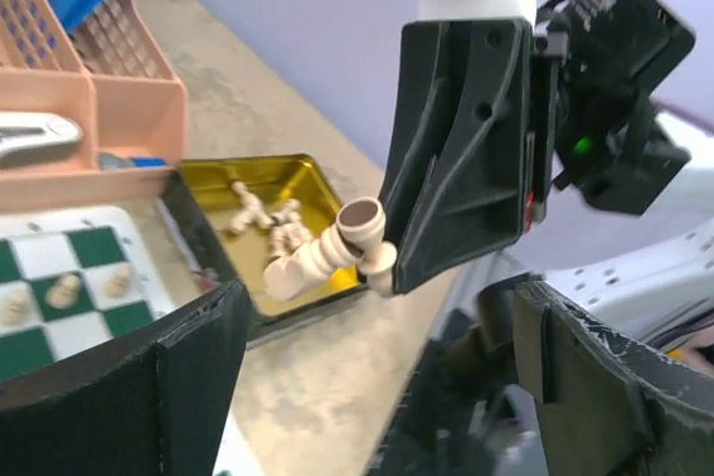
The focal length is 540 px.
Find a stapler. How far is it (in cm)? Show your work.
Pixel: (24, 139)
Opposite edges: (30, 112), (30, 164)
Apparent span = 164 - 112 = 52 px
Real span ≈ 4.1 cm
Depth = focal length × real span / apparent span = 540 × 4.1 / 52 = 42.6 cm
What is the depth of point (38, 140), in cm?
40.0
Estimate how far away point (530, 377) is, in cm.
13.8
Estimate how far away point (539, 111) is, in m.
0.25
